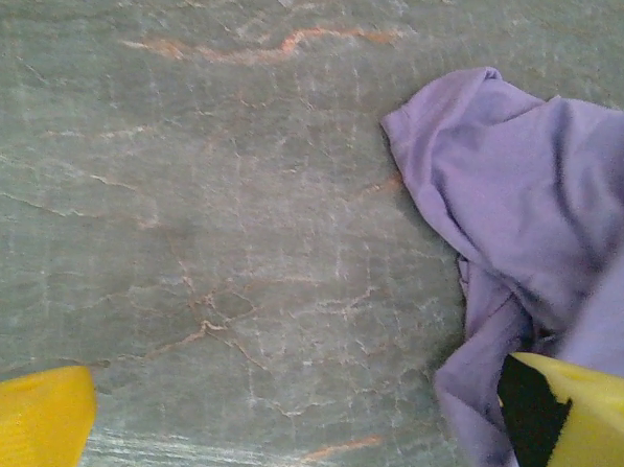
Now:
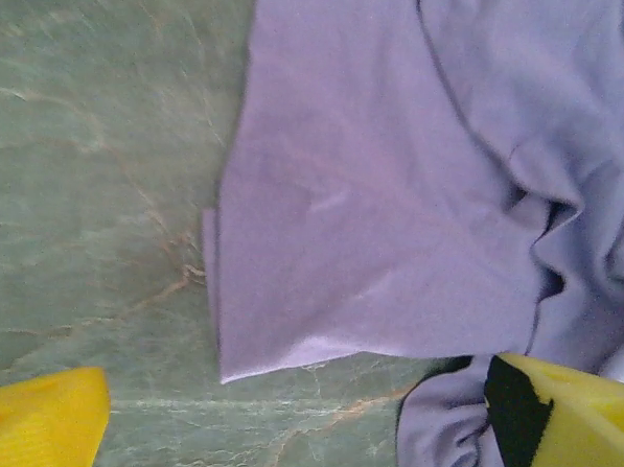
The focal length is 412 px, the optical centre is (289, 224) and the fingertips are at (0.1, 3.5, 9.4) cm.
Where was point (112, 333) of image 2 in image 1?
[139, 369]
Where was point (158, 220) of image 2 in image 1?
[188, 283]
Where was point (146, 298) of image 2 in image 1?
[170, 343]
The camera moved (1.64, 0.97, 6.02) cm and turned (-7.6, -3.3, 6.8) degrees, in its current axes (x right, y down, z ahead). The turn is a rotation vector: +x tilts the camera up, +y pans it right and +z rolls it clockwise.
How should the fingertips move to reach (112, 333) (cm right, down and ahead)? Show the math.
In image 1: (139, 369)
Lens distortion: small
With the camera's turn undone = (139, 369) rotated by (7.6, 3.3, -6.8) degrees = (184, 322)
Disparity in x = 184 - 112 = 72 px
Pixels from centre = 184 - 289 = -105 px
Depth = (focal length * move right - pixels from centre * move ahead) / disparity = (412 * 1.64 - (-105) * 6.02) / 72 = (675.68 - (-632.1)) / 72 = 1307.78 / 72 = 18.2 cm
Right of the camera = (x - centre x) * depth / focal length = (112 - 289) * 18.2 / 412 = -7.8 cm
Down from the camera = (y - centre y) * depth / focal length = (333 - 224) * 18.2 / 412 = 4.8 cm
From the fingertips = (right, down, depth) - fingertips = (-7.8, 4.8, 18.2) - (0.1, 3.5, 9.4) = (-7.9, 1.3, 8.8) cm
Between the fingers? no
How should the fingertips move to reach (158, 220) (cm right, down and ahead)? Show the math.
In image 1: (188, 283)
Lens distortion: small
With the camera's turn undone = (188, 283) rotated by (7.6, 3.3, -6.8) degrees = (218, 238)
Disparity in x = 218 - 158 = 60 px
Pixels from centre = 218 - 289 = -71 px
Depth = (focal length * move right - pixels from centre * move ahead) / disparity = (412 * 1.64 - (-71) * 6.02) / 60 = (675.68 - (-427.42)) / 60 = 1103.1 / 60 = 18.4 cm
Right of the camera = (x - centre x) * depth / focal length = (158 - 289) * 18.4 / 412 = -5.9 cm
Down from the camera = (y - centre y) * depth / focal length = (220 - 224) * 18.4 / 412 = -0.2 cm
From the fingertips = (right, down, depth) - fingertips = (-5.9, -0.2, 18.4) - (0.1, 3.5, 9.4) = (-6.0, -3.7, 9.0) cm
Between the fingers? no
